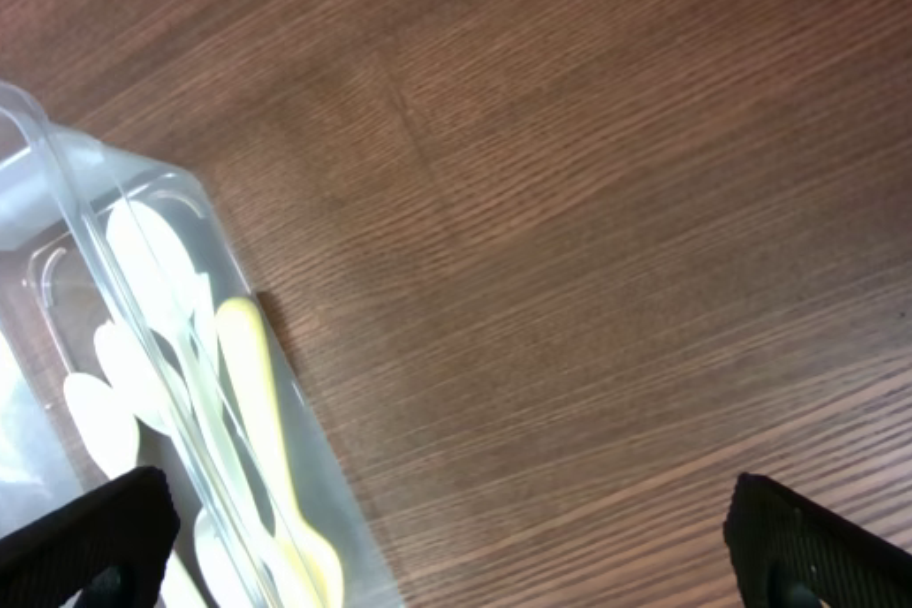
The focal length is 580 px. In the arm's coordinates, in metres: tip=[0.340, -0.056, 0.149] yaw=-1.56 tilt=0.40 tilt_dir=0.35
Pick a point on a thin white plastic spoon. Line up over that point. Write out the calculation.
Thin white plastic spoon: at (103, 421)
Where the gripper would land: (500, 348)
Gap right in the image ≈ -0.187 m
Gap up in the image ≈ -0.039 m
Image right, in the arm's axes = (cos(yaw), sin(yaw)) = (cos(-1.56), sin(-1.56)) = (0.011, -1.000)
Image up, in the arm's axes = (-sin(yaw), cos(yaw)) = (1.000, 0.011)
Move = gap right · image right + gap up · image up = -0.187 · (0.011, -1.000) + (-0.039) · (1.000, 0.011) = (-0.041, 0.187) m
Target = tip + move = (0.340, -0.056) + (-0.041, 0.187) = (0.299, 0.131) m
Length of the move = √((-0.041)² + 0.187²) = 0.191 m
Lined up already (within 0.02 m)? 0.191 ≥ 0.02, so no
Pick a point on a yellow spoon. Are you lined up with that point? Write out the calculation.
Yellow spoon: at (310, 554)
Where the gripper would land: (500, 348)
Gap right in the image ≈ -0.084 m
Gap up in the image ≈ -0.093 m
Image right, in the arm's axes = (cos(yaw), sin(yaw)) = (cos(-1.56), sin(-1.56)) = (0.011, -1.000)
Image up, in the arm's axes = (-sin(yaw), cos(yaw)) = (1.000, 0.011)
Move = gap right · image right + gap up · image up = -0.084 · (0.011, -1.000) + (-0.093) · (1.000, 0.011) = (-0.094, 0.083) m
Target = tip + move = (0.340, -0.056) + (-0.094, 0.083) = (0.246, 0.027) m
Length of the move = √((-0.094)² + 0.083²) = 0.125 m
Lined up (within 0.02 m)? 0.125 ≥ 0.02, so no
